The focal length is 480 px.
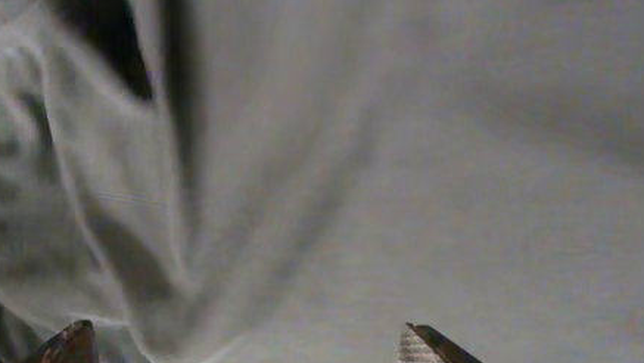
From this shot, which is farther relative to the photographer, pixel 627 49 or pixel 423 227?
pixel 423 227

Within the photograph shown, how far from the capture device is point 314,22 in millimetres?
148

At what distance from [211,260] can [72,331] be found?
122 mm

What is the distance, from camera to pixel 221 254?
7.86 inches

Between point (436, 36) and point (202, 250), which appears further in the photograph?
point (202, 250)

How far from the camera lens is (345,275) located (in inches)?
7.34

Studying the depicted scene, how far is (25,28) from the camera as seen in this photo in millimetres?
173

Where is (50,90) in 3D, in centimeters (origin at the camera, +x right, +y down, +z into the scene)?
(-11.3, -3.8, 18.6)

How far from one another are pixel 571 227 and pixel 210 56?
127mm

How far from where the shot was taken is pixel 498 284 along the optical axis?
0.17m

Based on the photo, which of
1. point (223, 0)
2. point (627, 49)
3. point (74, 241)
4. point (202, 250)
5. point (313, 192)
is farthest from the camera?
point (74, 241)

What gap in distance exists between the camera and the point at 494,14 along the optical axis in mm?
134

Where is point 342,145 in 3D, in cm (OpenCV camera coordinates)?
(0.6, -1.2, 16.3)

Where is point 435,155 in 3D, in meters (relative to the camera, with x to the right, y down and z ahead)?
(0.035, -0.008, 0.156)

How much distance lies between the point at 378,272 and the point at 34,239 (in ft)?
0.58

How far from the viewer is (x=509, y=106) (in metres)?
0.14

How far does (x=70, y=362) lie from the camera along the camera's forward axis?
0.08 meters

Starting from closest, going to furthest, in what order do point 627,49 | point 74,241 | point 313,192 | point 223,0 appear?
point 627,49, point 223,0, point 313,192, point 74,241

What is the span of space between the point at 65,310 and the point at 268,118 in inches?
6.85

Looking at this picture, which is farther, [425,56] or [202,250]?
[202,250]

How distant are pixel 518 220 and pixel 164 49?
0.13 m

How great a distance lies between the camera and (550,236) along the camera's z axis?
0.16 m

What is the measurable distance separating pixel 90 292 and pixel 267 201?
0.12 metres
